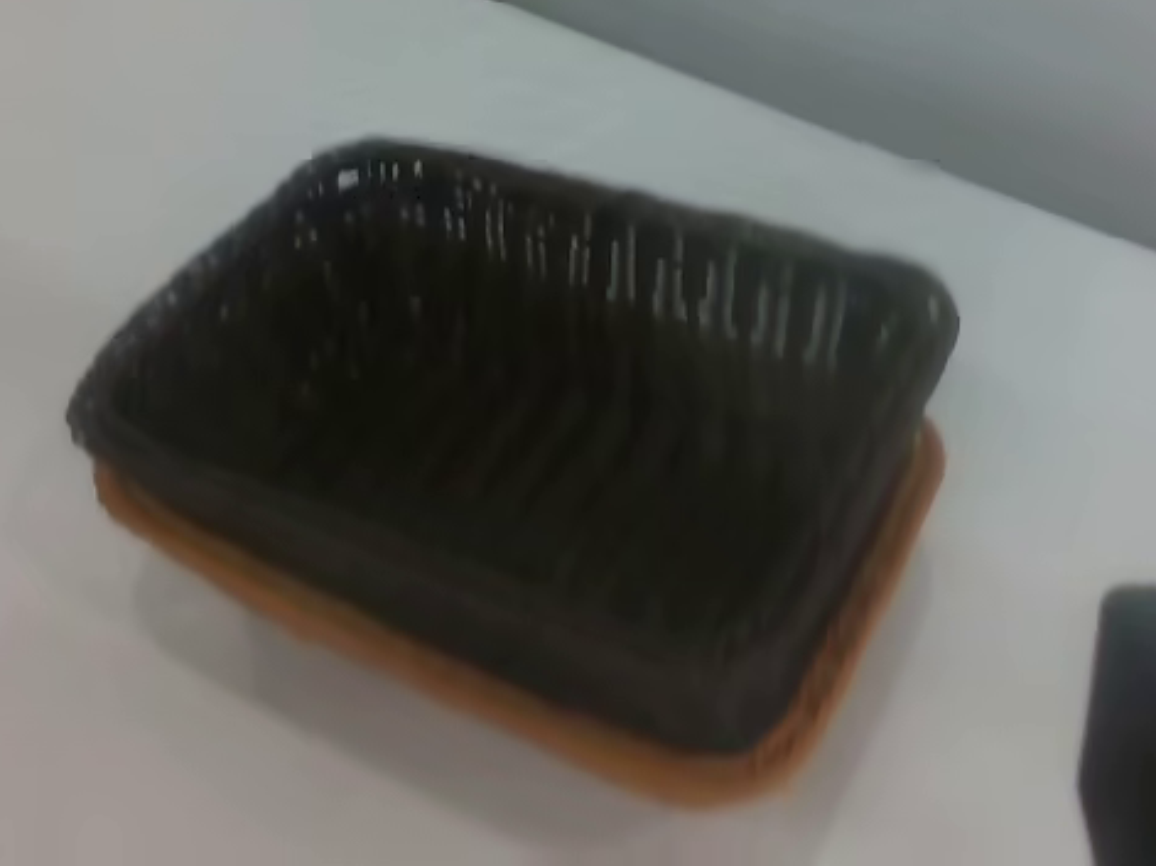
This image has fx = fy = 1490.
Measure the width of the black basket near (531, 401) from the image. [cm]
Around 28.8cm across.

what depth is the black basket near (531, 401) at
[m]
I'd estimate 0.682m.

